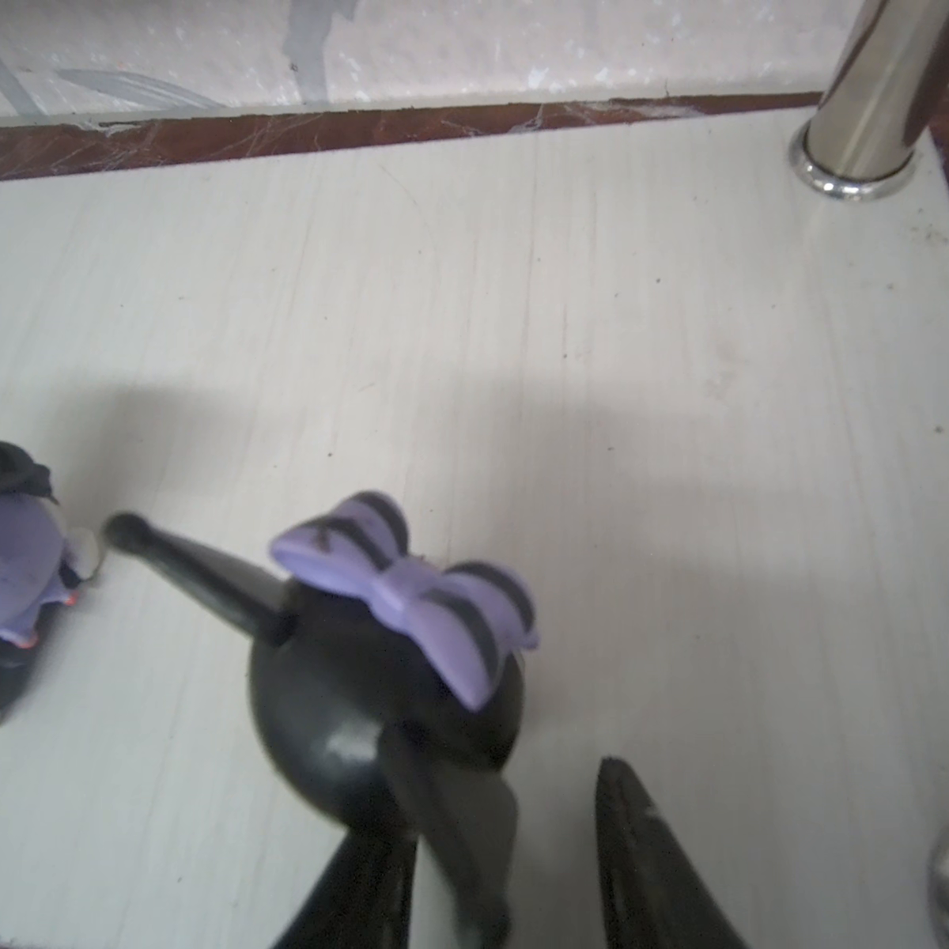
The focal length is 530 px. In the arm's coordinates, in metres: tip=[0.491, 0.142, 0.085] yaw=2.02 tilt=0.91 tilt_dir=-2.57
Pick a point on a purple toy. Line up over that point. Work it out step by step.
Purple toy: at (465, 614)
Going straight down, the gripper lands at: (511, 781)
Gap right in the image ≈ 0.003 m
Gap up in the image ≈ 0.017 m
Image right, in the arm's axes = (cos(yaw), sin(yaw)) = (cos(2.02), sin(2.02)) = (-0.434, 0.901)
Image up, in the arm's axes = (-sin(yaw), cos(yaw)) = (-0.901, -0.434)
Move = gap right × image right + gap up × image up = 0.003 × (-0.434, 0.901) + 0.017 × (-0.901, -0.434) = (-0.017, -0.005) m
Goal = tip + move = (0.491, 0.142) + (-0.017, -0.005) = (0.474, 0.137) m
Length of the move = √((-0.017)² + (-0.005)²) = 0.018 m
Lined up before the move (within 0.02 m)? 0.018 < 0.02, so yes
